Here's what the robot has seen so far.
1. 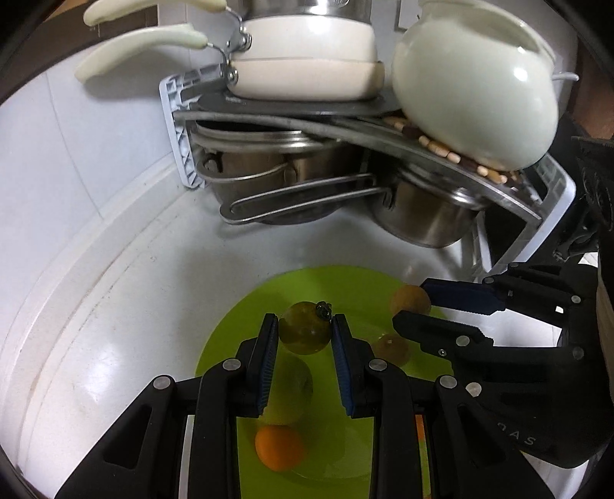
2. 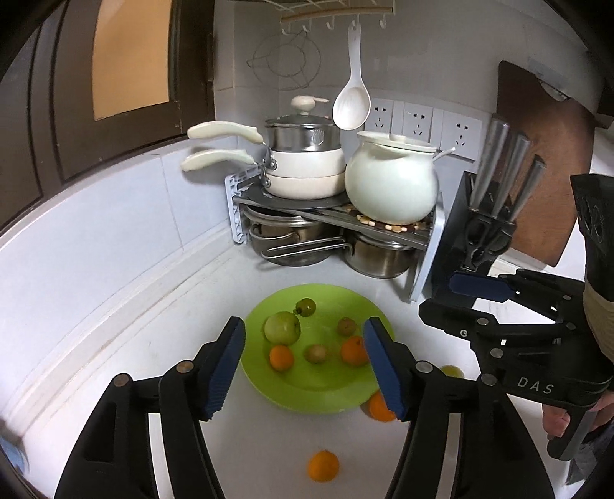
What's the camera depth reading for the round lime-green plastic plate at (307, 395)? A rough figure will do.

around 25 centimeters

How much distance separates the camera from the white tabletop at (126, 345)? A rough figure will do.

around 30 centimeters

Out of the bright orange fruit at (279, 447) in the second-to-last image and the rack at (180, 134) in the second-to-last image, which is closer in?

the bright orange fruit

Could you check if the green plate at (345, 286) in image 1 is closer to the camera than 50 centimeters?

yes

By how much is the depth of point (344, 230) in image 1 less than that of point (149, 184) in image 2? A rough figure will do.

5 centimeters

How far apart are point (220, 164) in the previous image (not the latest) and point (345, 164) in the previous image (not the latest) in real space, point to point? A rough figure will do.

around 13 centimeters

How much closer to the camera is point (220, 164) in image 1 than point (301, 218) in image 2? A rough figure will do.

19 centimeters

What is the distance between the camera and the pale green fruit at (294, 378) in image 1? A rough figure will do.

around 13 centimeters

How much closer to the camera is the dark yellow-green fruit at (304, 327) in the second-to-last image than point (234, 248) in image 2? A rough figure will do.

42 centimeters

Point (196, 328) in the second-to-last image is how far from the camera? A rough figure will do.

around 19 centimeters

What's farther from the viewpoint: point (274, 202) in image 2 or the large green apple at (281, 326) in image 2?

point (274, 202) in image 2

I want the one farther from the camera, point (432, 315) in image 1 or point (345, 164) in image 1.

point (345, 164) in image 1

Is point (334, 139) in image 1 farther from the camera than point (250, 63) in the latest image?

no

